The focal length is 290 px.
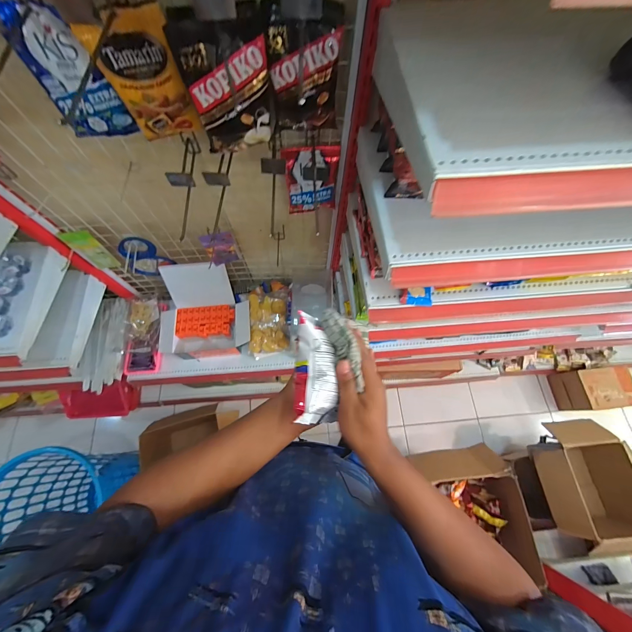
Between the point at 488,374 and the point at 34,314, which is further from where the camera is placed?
the point at 488,374

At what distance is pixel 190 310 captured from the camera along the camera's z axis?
3.834ft

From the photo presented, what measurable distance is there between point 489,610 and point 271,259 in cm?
104.5

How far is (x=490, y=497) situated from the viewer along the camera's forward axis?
37.94 inches

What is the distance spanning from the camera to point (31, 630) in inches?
7.01

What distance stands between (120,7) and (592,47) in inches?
24.90

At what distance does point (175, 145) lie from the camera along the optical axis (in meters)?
0.645

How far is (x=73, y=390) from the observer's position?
1.313 meters

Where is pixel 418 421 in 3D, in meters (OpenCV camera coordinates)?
(0.616, 0.634, 1.721)

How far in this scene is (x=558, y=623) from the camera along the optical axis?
277mm

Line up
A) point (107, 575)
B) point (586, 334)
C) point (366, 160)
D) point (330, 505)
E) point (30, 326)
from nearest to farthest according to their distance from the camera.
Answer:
point (107, 575)
point (330, 505)
point (366, 160)
point (30, 326)
point (586, 334)

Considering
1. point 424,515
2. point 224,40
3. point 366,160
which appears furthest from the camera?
point 366,160

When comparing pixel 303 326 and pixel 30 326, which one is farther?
pixel 30 326

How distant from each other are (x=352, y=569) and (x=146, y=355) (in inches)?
43.47

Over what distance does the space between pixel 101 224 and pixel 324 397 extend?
90.5cm

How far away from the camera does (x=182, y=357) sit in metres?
1.203

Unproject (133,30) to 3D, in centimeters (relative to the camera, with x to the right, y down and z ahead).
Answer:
(-27.3, -42.9, 43.1)

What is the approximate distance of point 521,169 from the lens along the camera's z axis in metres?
0.310

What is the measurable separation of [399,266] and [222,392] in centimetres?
129.5

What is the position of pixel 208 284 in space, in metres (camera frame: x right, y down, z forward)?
(-0.423, -0.125, 1.132)

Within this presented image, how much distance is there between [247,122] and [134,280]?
0.904 metres

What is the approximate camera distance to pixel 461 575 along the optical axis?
323 millimetres

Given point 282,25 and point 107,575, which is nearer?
point 107,575
